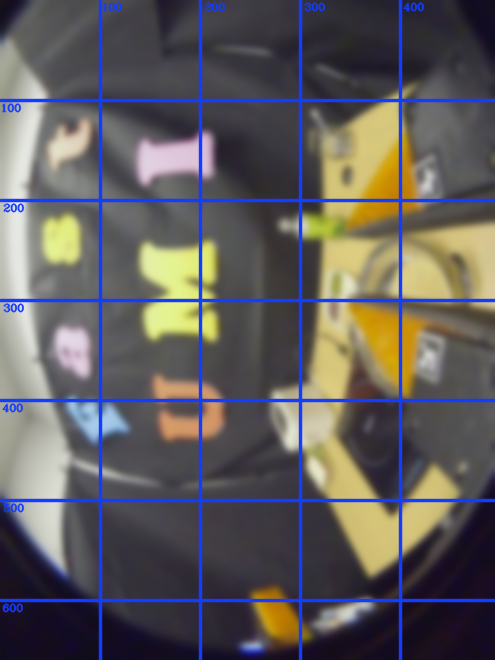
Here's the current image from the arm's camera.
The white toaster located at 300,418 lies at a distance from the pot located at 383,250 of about 508mm.
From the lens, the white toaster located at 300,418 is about 695mm away.
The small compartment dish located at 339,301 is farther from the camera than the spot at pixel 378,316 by 553mm.
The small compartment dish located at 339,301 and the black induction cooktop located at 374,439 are 382mm apart.
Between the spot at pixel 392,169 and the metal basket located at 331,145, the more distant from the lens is the metal basket located at 331,145.
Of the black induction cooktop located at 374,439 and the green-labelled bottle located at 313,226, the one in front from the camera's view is the black induction cooktop.
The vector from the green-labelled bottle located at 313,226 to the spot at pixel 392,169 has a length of 529mm.
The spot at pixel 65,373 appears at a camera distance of 866mm.
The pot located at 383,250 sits 398mm from the camera.
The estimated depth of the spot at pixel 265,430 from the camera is 1030mm.
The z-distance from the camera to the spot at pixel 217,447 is 1011mm.
